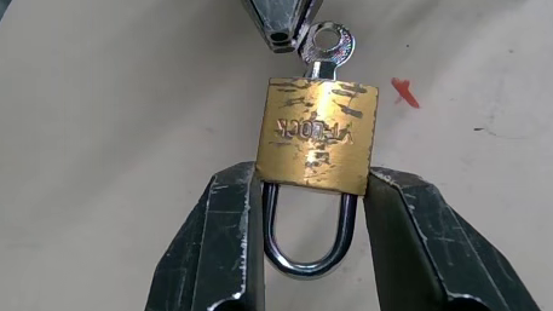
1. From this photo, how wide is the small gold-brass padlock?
1.0 inches
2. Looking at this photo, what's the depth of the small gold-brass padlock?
4.1 inches
